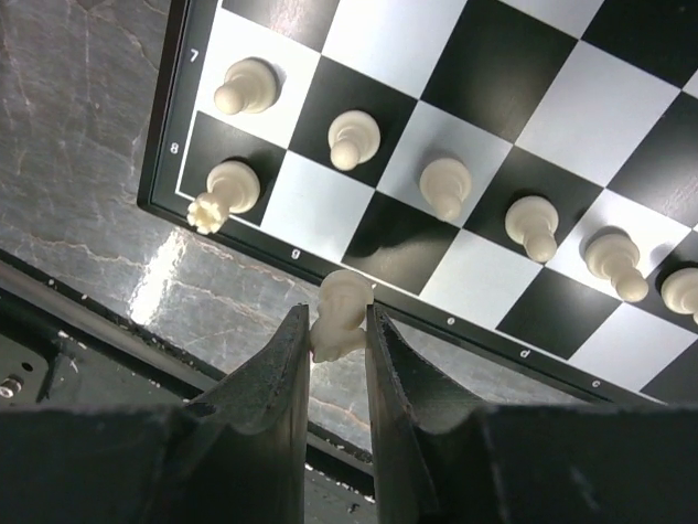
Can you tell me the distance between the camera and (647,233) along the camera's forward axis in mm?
150

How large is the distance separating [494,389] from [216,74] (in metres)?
0.172

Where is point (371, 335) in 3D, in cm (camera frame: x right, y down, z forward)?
(0.6, 1.9, 12.0)

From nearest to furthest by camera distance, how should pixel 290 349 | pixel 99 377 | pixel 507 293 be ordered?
1. pixel 290 349
2. pixel 507 293
3. pixel 99 377

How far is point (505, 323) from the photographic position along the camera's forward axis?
176mm

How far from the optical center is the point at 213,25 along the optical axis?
0.138m

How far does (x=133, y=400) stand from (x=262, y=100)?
0.193m

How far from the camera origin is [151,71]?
0.164m

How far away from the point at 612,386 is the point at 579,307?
0.042m

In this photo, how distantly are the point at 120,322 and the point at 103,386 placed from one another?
4.8 cm

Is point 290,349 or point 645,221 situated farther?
point 645,221

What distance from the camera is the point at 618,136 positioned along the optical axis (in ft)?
0.448

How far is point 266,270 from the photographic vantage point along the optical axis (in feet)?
0.659

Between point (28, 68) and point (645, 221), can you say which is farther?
point (28, 68)

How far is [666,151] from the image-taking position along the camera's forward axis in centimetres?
13.7

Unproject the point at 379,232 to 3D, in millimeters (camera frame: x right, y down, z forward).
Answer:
(11, -10, 165)

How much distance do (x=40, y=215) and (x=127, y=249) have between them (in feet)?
0.132

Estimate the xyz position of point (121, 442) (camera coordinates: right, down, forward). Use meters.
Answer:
(-0.016, 0.012, 0.032)

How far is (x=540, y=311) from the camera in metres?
0.171

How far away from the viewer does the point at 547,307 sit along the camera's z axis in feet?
0.557

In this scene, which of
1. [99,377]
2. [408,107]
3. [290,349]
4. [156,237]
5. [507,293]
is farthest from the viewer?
[99,377]

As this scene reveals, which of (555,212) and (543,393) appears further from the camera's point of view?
(543,393)

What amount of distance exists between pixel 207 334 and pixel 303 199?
0.325 feet
